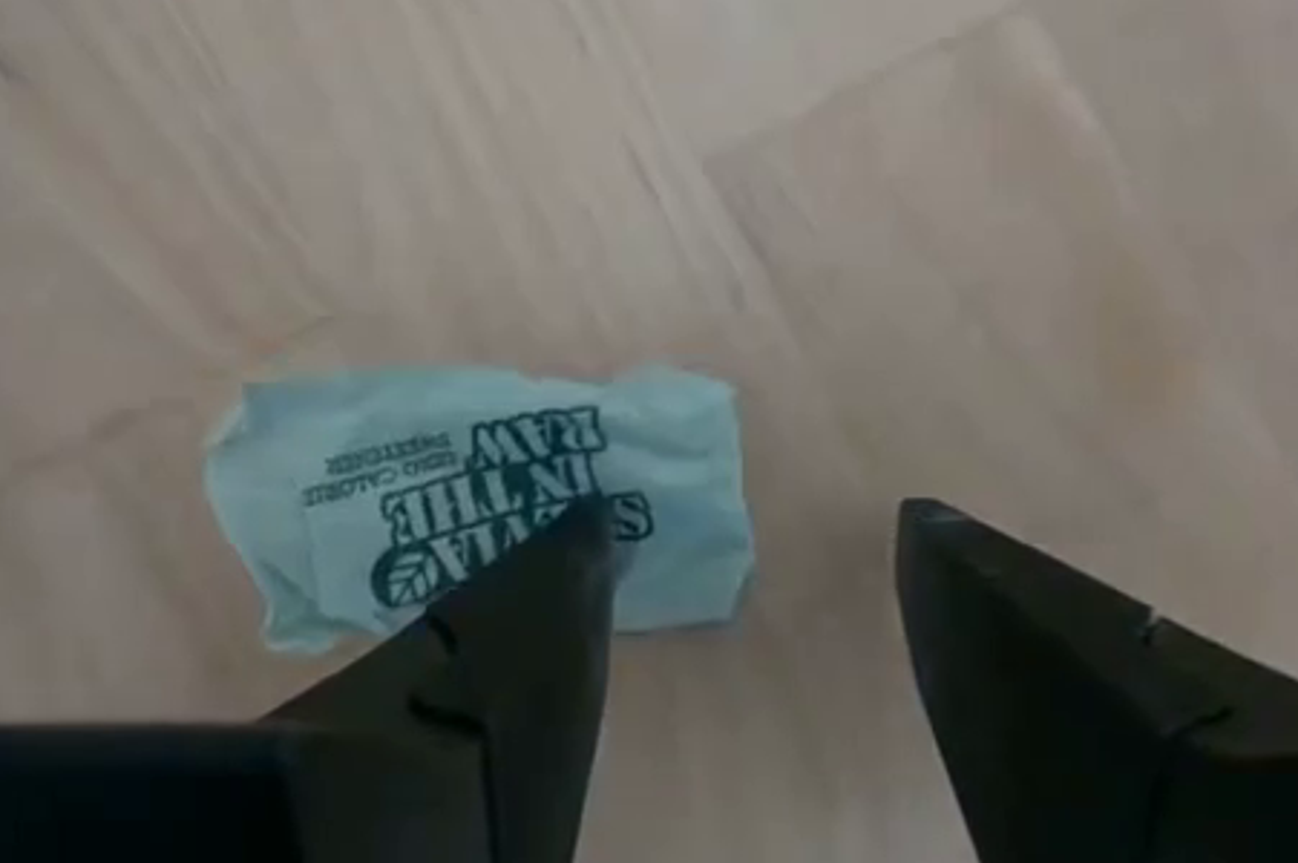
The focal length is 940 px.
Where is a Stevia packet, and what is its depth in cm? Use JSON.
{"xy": [490, 499], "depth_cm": 11.0}
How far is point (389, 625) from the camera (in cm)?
10.8
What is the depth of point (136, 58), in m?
0.113
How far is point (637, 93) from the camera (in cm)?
11.5
